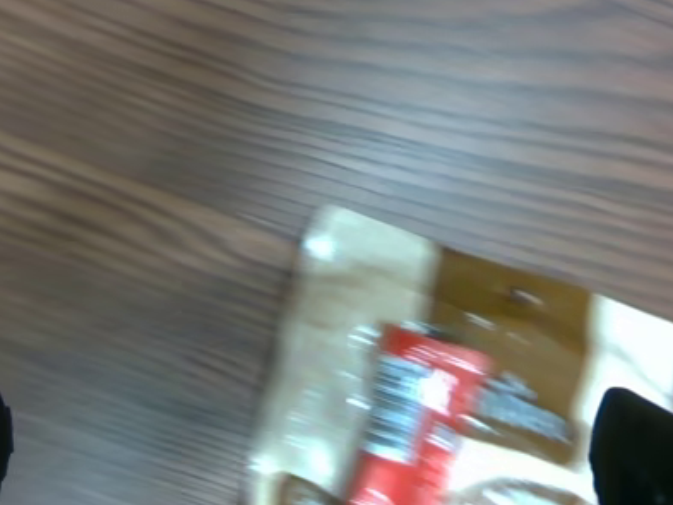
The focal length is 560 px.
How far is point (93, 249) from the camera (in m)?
0.202
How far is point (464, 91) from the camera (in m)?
0.203
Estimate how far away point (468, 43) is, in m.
0.201
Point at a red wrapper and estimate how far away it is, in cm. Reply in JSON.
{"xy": [430, 374], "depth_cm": 18.0}
